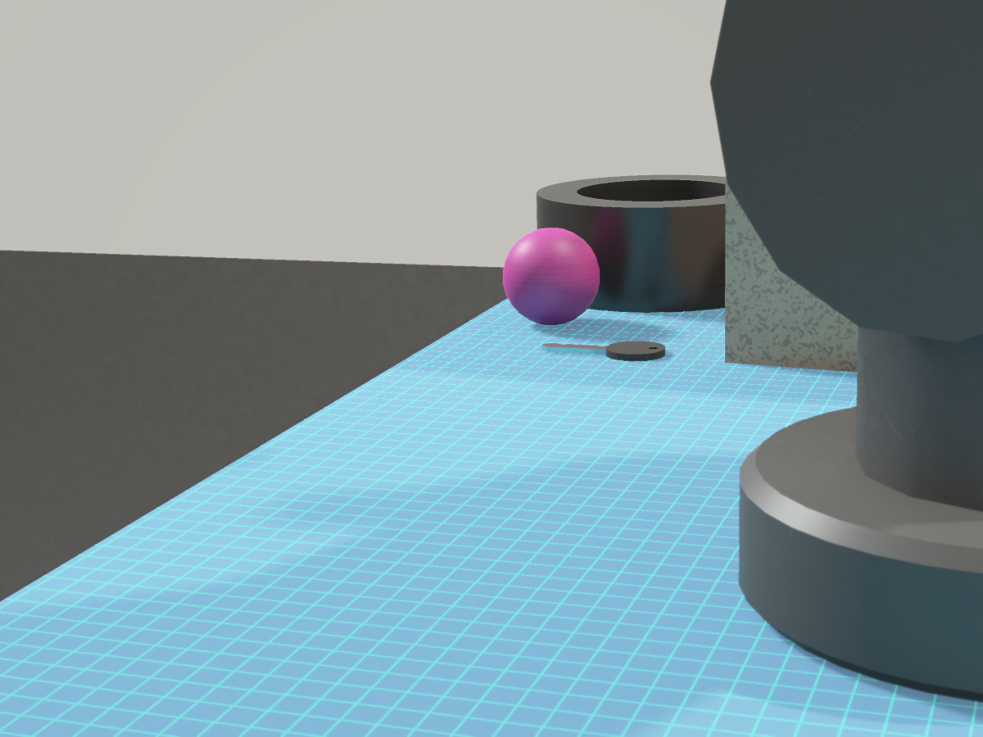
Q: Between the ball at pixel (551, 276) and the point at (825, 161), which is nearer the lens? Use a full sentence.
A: In the depth comparison of the point at (825, 161) and the ball at pixel (551, 276), the closer one is the point at (825, 161).
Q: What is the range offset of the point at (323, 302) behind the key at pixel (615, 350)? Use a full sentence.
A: Taking the key at pixel (615, 350) as the reference, the point at (323, 302) is farther away by 4484 mm.
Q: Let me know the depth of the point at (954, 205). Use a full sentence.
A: Relative to the camera, the point at (954, 205) sits at a depth of 360 mm.
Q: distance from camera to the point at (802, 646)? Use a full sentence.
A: The picture puts the point at (802, 646) at a depth of 402 mm.
